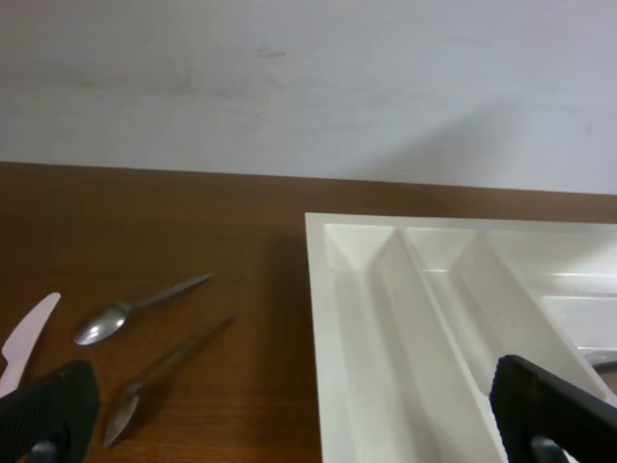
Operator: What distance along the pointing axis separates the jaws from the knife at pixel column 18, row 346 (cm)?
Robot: ~17.3 centimeters.
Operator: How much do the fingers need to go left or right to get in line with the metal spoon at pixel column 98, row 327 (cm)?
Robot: 15.5 centimeters to the left.
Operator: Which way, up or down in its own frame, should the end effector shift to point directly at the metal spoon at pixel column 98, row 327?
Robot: Down.
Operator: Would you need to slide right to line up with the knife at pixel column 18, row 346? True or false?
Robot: False.
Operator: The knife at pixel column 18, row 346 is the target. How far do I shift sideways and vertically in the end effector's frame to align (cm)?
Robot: 21.3 centimeters to the left, then 14.4 centimeters down.
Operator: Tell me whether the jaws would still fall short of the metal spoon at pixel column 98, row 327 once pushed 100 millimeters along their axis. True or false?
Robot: True.
